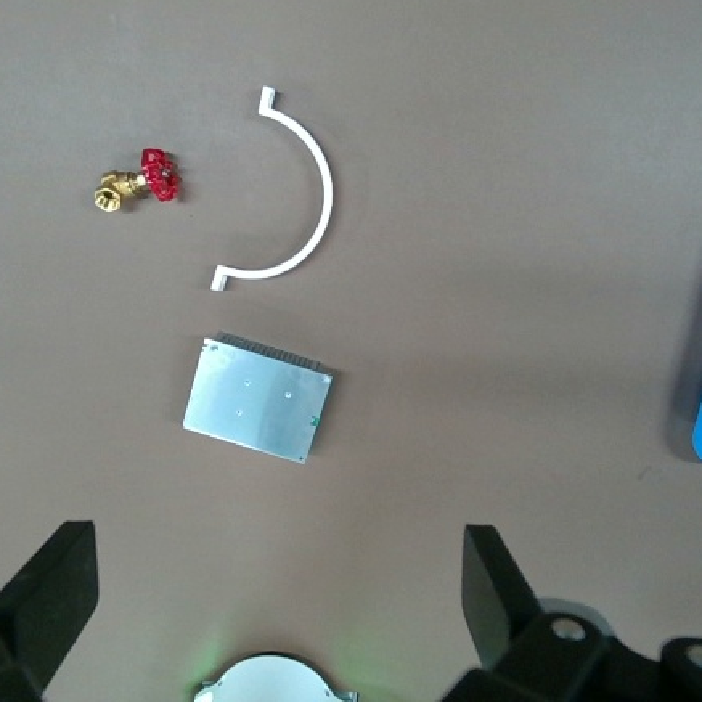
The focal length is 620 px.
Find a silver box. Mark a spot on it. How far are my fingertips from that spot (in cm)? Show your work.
Where the fingertips would meet: at (279, 558), depth ≈ 16.4 cm
Silver box: at (257, 397), depth ≈ 61.6 cm
Ahead = object depth − fingertip depth = 61.6 − 16.4 = 45.2 cm
Right of the fingertips ≈ -4.9 cm
Down from the fingertips ≈ 1.1 cm
Distance = √(ahead² + right² + down²) = √(45.2² + (-4.9)² + 1.1²) = 45.5 cm
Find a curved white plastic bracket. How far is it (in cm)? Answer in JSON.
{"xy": [269, 111], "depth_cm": 57.1}
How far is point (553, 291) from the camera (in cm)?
61.4
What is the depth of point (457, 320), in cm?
62.6
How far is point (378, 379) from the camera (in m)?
0.644
